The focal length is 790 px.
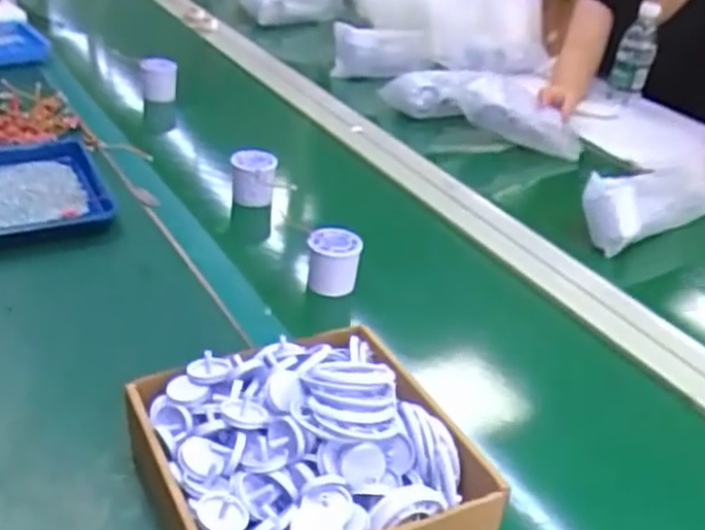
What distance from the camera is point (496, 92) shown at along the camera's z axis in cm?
111.9

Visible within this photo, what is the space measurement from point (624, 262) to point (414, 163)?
11.99 inches

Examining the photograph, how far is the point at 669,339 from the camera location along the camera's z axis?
792 mm

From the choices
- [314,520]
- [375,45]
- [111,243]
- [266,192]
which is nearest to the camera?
[314,520]

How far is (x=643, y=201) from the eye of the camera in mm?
986

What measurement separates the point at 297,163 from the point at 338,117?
0.14m

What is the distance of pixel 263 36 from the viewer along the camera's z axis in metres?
1.57

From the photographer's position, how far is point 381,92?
1.23 metres

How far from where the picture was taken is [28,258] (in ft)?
2.59

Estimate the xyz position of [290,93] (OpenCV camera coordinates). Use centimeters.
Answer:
(-9.8, -27.1, 125.1)

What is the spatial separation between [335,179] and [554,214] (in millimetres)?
338

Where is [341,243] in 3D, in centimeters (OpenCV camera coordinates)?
(-1.2, -2.2, 79.7)

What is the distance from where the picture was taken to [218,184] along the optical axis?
2133mm

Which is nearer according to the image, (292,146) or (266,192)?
(266,192)

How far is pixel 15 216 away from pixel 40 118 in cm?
24.9

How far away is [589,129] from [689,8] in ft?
0.78

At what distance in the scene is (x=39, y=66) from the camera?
47.37 inches

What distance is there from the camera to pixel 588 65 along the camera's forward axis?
1656 mm

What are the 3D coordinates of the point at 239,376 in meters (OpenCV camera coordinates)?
(-0.081, 0.079, 0.554)

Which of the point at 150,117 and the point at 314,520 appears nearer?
the point at 314,520

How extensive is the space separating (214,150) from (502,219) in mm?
773

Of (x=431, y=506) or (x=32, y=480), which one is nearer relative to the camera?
(x=431, y=506)

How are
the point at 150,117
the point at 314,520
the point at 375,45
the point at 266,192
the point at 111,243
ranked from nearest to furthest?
the point at 314,520 < the point at 111,243 < the point at 266,192 < the point at 150,117 < the point at 375,45
